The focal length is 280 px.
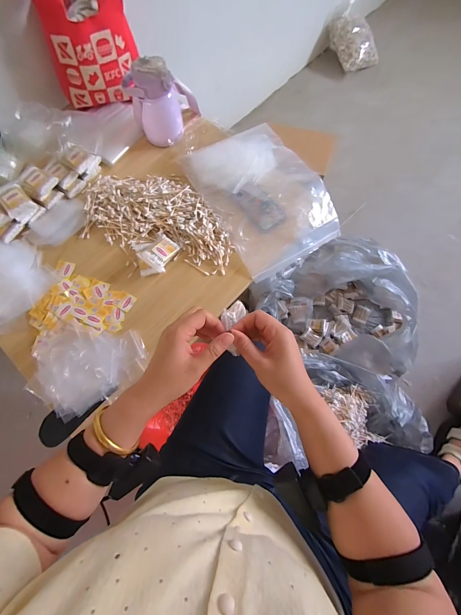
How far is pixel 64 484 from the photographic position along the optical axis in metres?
0.295

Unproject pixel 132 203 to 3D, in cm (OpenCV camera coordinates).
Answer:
(-23.0, -24.5, 64.7)

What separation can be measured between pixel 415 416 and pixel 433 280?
0.772 m

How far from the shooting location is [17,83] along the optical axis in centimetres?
68.4

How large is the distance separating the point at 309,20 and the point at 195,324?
1.858m

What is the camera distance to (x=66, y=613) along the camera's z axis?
0.171 metres

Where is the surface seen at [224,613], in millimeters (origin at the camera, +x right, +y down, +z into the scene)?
(-4, 205, 185)

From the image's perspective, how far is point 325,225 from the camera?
67.9cm

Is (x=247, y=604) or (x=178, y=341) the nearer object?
(x=247, y=604)

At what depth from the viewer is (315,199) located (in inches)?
27.27

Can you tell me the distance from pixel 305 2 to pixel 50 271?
1.748 metres

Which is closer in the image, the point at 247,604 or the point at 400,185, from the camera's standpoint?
the point at 247,604

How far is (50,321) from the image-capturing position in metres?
0.581

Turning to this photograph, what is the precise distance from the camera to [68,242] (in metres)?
0.643

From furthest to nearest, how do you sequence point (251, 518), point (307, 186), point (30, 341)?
point (307, 186), point (30, 341), point (251, 518)

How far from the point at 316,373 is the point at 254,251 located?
542 mm

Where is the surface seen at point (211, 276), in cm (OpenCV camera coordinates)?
(-4.3, -7.0, 62.8)

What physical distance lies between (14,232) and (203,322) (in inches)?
22.66

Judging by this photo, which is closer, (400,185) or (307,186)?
(307,186)

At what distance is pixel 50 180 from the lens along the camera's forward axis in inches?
25.47

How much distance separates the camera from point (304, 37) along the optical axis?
143.1cm

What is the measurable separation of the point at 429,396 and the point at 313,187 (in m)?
0.881

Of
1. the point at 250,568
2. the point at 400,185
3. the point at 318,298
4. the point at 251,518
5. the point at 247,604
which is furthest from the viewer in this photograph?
the point at 400,185
